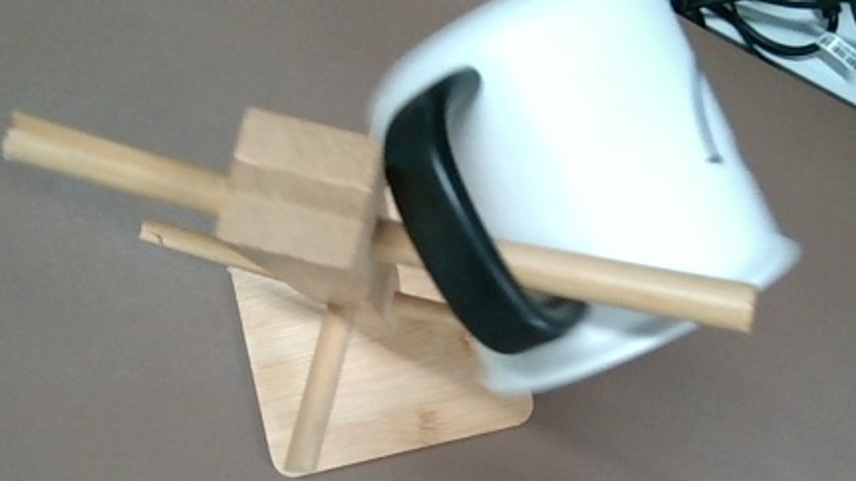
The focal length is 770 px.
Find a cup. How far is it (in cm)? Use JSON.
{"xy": [557, 122], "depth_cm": 16.8}
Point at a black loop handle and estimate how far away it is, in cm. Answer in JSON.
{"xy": [511, 320], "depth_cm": 15.9}
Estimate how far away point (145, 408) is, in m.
0.466
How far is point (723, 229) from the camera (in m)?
0.175
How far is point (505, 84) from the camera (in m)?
0.168
